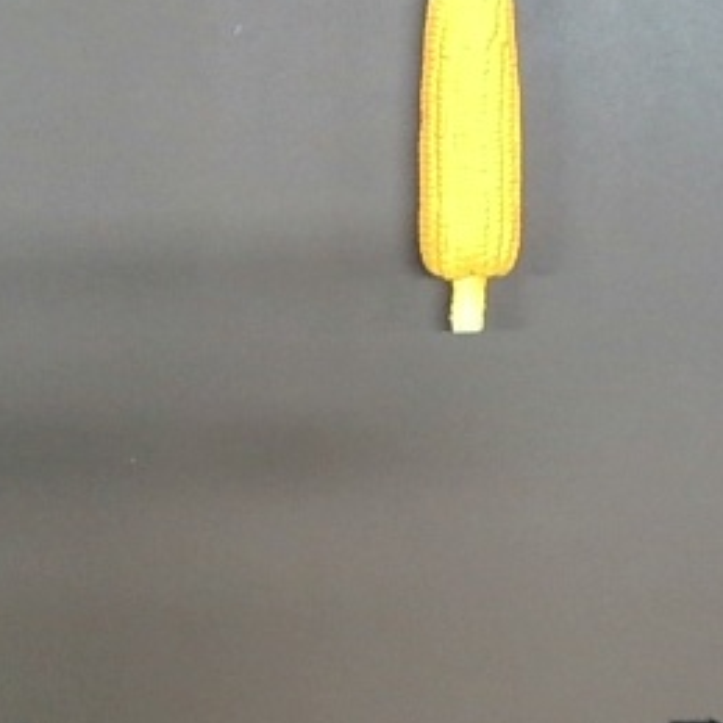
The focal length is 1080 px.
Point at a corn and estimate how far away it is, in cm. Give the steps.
Pixel: (471, 145)
Opposite edges: (421, 115), (518, 115)
Apparent size = 518 − 421 = 97 px
True size ≈ 4.7 cm
Depth = focal length × true size ÷ apparent size = 1080 × 4.7 ÷ 97 = 52.3 cm
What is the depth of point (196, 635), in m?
0.62
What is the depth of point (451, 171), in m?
0.52
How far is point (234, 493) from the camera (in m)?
0.60
